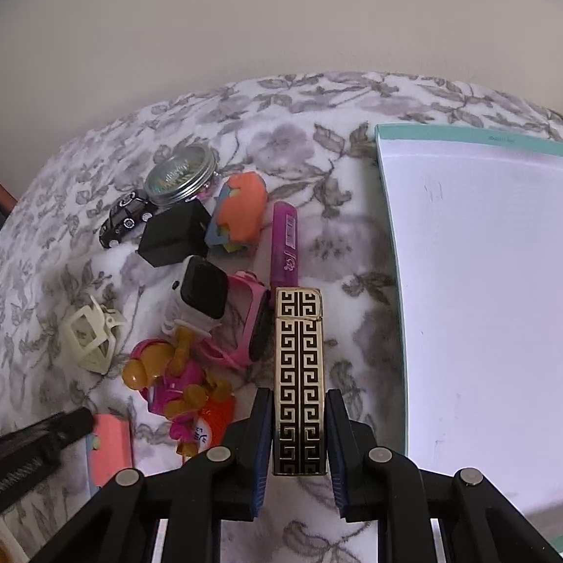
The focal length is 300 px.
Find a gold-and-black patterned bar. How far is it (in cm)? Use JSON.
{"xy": [298, 380], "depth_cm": 11.4}
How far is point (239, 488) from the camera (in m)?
0.068
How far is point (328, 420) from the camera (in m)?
0.101
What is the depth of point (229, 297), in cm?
20.2
